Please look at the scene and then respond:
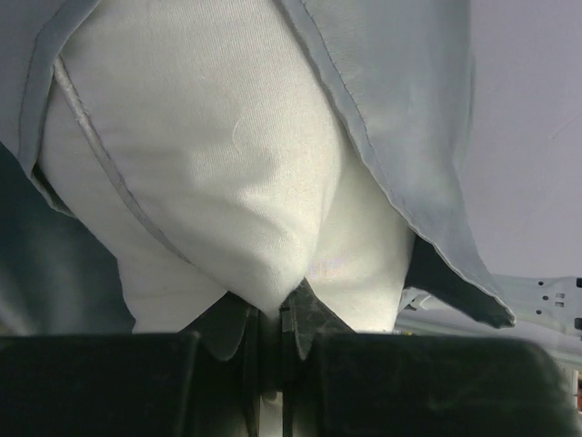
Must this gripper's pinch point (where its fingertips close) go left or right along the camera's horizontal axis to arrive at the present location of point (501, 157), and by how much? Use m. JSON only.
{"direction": "right", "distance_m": 0.407}

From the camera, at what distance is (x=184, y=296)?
0.389 feet

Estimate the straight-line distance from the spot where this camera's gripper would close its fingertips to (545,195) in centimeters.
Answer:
76.2

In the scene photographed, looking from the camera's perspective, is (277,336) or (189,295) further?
(189,295)

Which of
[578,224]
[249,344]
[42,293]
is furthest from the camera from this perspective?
[578,224]

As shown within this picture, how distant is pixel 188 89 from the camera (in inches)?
3.83

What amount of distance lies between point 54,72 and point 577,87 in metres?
0.809

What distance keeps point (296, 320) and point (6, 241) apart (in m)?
0.230

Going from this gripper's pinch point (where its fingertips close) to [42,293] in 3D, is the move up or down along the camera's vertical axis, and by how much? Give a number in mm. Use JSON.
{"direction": "down", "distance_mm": 31}

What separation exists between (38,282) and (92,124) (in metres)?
0.200

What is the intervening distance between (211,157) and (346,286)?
0.079 meters

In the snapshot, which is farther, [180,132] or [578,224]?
[578,224]

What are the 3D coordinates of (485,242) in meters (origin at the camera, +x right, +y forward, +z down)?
(0.398, 0.818, 0.050)

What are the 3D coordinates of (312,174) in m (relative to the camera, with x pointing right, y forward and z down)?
(0.006, 0.110, -0.012)

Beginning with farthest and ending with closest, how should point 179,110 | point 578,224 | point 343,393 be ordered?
point 578,224
point 179,110
point 343,393

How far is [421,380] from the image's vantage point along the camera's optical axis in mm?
32

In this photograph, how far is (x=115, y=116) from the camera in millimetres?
100

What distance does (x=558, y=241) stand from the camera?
0.749 meters

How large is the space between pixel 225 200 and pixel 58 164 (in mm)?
54

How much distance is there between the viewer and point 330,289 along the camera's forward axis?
0.476ft

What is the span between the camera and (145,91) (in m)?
0.098

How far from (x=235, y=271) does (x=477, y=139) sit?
2.576 ft

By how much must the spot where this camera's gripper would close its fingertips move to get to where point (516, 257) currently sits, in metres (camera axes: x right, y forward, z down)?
(0.457, 0.648, 0.059)

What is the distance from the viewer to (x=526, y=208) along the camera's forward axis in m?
0.761

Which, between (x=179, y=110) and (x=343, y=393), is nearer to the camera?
(x=343, y=393)

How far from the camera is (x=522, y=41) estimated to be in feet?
2.265

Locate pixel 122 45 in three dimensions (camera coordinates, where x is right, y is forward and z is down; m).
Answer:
(-0.042, 0.096, -0.043)
